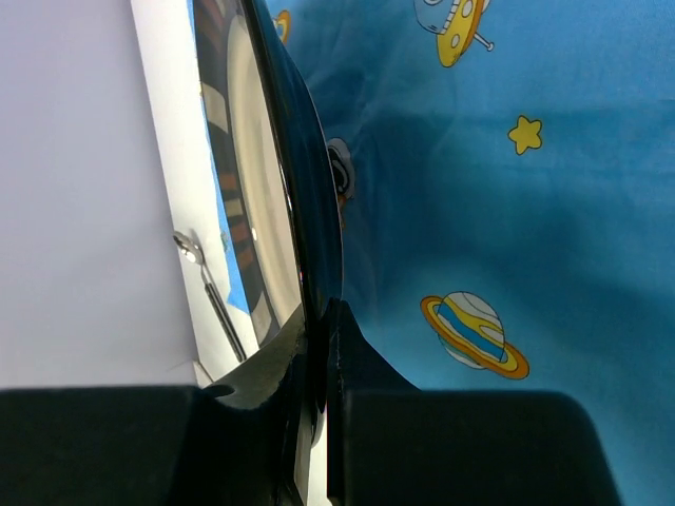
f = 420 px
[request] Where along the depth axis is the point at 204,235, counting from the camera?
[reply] 0.550 metres.
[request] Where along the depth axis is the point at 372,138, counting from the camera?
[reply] 0.208 metres.
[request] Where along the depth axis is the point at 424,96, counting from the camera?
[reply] 0.175 metres.
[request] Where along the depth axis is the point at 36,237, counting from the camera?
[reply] 0.613 metres.
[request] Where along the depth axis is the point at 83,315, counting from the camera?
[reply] 0.677 metres.
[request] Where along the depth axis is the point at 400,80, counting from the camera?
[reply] 0.185 metres.
